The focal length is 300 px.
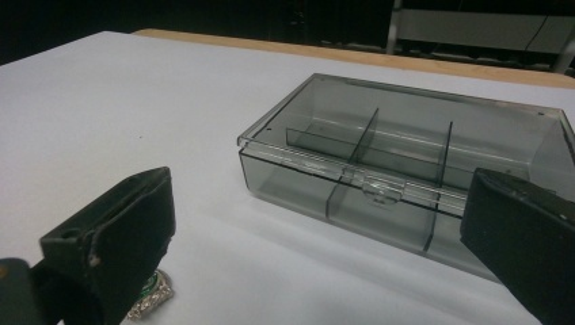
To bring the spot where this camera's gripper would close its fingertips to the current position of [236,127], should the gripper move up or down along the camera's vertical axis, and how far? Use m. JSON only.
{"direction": "up", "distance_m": 0.041}

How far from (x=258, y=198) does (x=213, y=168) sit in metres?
0.05

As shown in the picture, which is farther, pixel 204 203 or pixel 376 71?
pixel 376 71

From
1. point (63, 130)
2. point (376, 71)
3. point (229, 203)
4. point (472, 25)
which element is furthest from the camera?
point (472, 25)

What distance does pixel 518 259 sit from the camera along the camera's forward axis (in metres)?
0.07

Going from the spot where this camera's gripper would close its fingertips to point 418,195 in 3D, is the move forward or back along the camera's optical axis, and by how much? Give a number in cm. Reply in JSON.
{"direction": "forward", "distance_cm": 3.5}

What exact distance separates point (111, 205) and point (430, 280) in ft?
0.55

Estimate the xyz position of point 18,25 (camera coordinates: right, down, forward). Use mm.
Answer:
(-515, -264, 563)

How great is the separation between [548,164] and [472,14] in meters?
1.57

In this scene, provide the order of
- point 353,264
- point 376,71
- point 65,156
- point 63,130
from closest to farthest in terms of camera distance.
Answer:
point 353,264, point 65,156, point 63,130, point 376,71

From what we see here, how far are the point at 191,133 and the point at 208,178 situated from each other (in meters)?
0.07

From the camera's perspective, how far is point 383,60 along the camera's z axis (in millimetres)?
459

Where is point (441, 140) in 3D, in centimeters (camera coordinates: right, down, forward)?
(12.8, -1.8, 24.3)

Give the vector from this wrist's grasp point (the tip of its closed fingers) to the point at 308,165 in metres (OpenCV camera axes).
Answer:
(0.004, -0.004, 0.061)

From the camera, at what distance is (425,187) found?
0.478ft

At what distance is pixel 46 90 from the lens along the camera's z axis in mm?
394

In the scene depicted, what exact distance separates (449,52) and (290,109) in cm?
202.4

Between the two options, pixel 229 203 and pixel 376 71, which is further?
pixel 376 71

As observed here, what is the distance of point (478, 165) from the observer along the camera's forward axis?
0.23m

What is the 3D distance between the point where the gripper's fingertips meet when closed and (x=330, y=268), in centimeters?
8.6

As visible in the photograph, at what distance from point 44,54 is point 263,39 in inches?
48.40

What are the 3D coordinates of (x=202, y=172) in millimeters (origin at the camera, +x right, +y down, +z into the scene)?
(-70, 9, 245)

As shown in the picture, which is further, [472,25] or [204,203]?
[472,25]

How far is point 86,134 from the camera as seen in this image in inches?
11.80

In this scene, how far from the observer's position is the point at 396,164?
236mm

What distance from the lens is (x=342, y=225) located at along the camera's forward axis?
198 mm

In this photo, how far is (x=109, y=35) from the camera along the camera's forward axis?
0.58 metres
